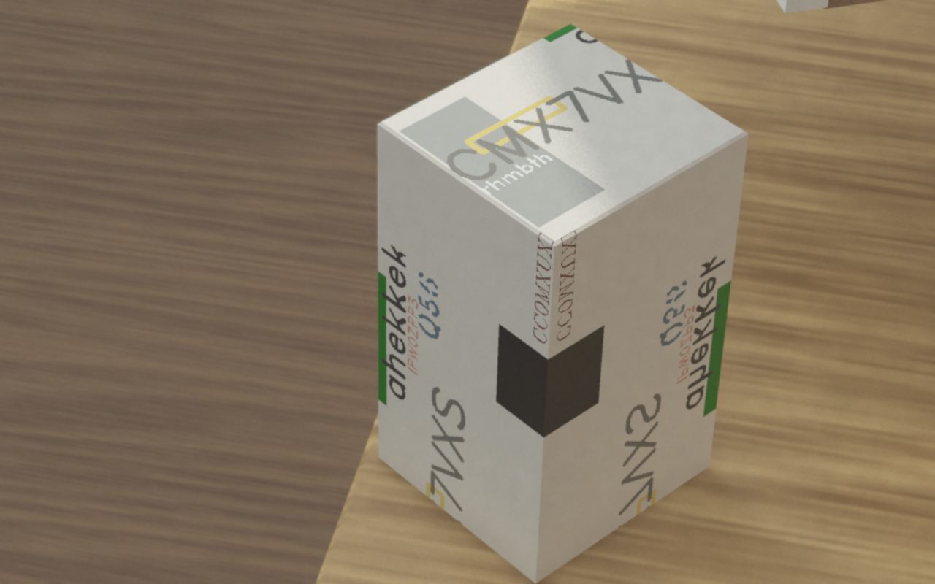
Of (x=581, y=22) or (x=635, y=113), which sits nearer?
(x=635, y=113)

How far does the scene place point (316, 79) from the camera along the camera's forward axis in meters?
2.156

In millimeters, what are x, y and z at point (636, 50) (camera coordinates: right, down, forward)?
(61, -87, 902)

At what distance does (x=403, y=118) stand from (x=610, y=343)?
0.081 m

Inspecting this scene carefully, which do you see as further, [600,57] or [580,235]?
[600,57]

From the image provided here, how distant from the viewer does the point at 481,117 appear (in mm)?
660

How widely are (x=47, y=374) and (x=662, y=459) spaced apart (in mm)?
1206

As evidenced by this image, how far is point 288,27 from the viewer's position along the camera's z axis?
2.216 m

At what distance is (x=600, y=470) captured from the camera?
69.5cm

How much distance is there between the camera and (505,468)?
27.03 inches

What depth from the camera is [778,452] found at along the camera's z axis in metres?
0.745

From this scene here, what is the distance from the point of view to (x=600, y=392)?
0.673 m

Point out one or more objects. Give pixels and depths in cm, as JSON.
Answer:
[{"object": "box", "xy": [553, 294], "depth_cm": 63.2}]

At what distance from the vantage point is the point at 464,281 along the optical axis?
2.165 ft

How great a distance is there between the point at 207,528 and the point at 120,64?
56.9cm

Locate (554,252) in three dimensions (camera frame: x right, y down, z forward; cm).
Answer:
(2.2, -1.0, 62.2)

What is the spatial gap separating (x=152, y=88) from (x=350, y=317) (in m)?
0.346

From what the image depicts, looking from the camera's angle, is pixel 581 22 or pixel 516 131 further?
pixel 581 22
